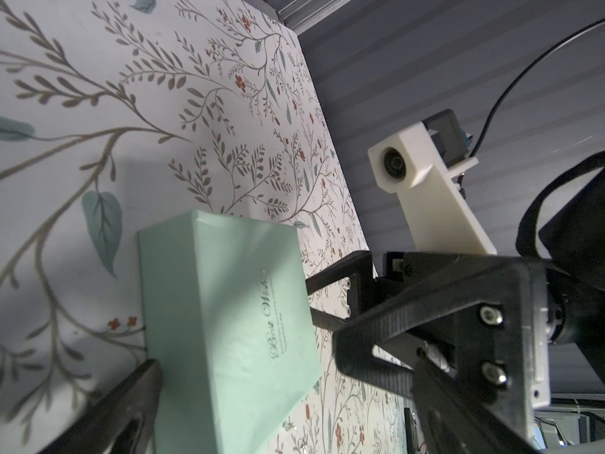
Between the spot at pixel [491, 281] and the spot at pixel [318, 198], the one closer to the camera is the spot at pixel [491, 281].
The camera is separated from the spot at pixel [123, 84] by 11.9 cm.
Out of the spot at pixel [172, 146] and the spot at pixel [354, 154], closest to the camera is the spot at pixel [172, 146].
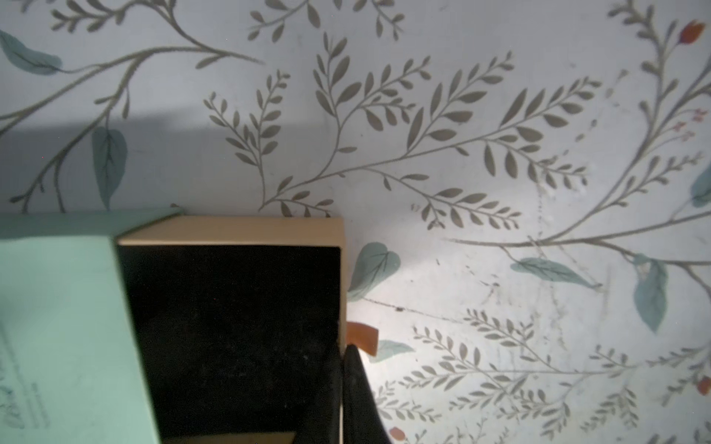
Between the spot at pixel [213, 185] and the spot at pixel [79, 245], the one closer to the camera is the spot at pixel [79, 245].
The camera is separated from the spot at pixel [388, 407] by 6.5 cm.
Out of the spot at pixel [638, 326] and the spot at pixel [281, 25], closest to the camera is the spot at pixel [281, 25].
